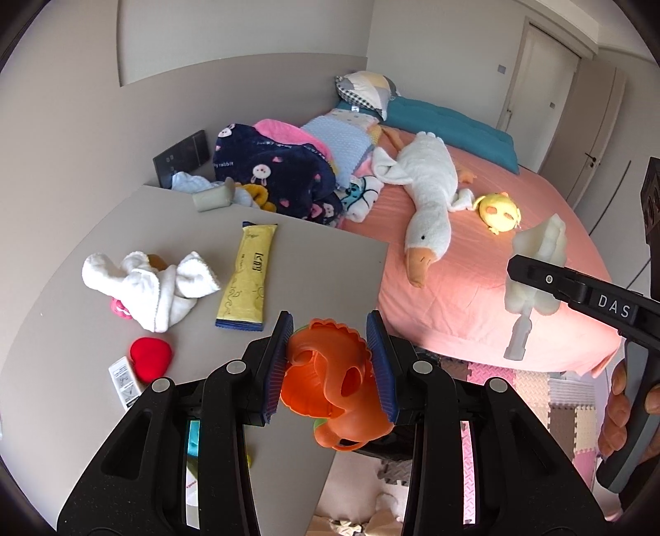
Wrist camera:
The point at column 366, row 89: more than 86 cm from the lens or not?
yes
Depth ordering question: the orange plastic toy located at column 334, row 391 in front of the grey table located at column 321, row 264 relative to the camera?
yes
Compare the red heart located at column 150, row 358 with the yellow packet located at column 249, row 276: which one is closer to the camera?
the red heart
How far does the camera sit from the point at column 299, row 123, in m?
approximately 1.10 m
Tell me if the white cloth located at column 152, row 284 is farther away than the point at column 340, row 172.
no
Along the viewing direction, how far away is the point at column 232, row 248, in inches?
approximately 12 in
